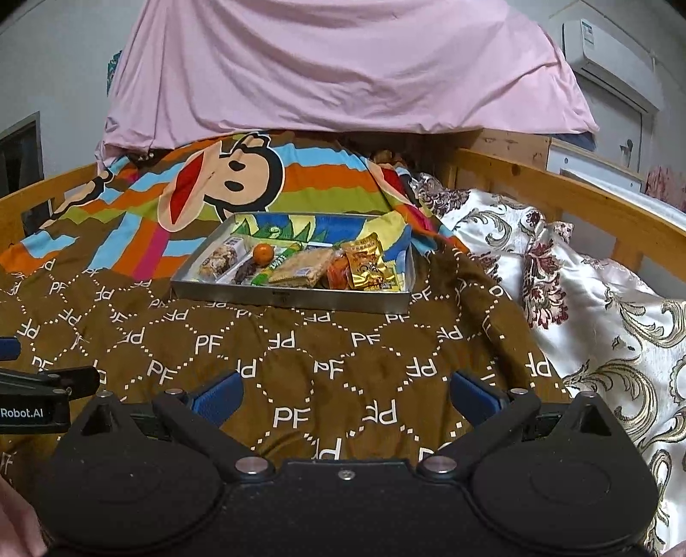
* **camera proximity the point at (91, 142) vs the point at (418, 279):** The point at (418, 279).
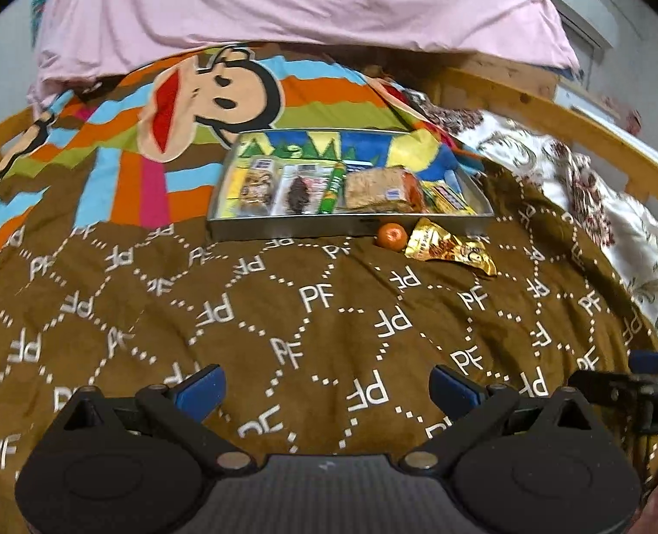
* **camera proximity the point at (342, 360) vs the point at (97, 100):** The point at (342, 360).
